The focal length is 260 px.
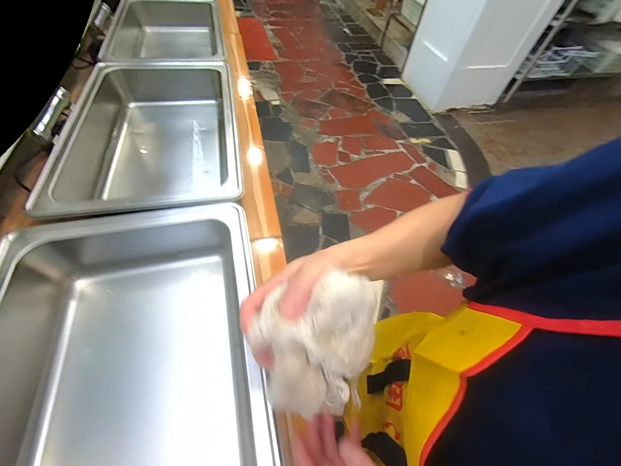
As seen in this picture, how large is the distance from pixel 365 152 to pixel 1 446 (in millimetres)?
1928

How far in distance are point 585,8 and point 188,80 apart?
256.8cm

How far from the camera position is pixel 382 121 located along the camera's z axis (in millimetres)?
2109

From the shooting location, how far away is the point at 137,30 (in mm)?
1047

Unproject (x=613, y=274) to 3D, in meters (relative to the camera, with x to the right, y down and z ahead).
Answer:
(0.160, 0.022, 0.138)

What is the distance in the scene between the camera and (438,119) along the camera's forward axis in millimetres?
2114

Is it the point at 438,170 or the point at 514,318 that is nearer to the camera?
the point at 514,318

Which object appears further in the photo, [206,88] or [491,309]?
[206,88]

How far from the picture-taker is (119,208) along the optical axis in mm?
446

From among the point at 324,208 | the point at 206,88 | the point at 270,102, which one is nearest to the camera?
the point at 206,88

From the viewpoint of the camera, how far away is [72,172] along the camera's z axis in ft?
1.72

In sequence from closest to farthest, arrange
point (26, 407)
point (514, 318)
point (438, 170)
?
point (514, 318) < point (26, 407) < point (438, 170)

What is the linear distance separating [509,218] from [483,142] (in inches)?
90.10

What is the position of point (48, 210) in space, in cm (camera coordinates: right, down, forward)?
(-42.9, -3.7, 42.7)

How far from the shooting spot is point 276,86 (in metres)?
2.28

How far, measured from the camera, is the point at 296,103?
7.142 feet

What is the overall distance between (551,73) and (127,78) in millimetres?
2788

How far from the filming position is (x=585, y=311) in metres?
0.14

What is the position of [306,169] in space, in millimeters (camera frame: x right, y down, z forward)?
(-28, -433, 1791)

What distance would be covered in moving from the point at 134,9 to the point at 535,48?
259.4cm

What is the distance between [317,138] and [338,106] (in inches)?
18.14

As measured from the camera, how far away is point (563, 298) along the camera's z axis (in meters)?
0.15

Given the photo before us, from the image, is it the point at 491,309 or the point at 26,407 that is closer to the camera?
the point at 491,309
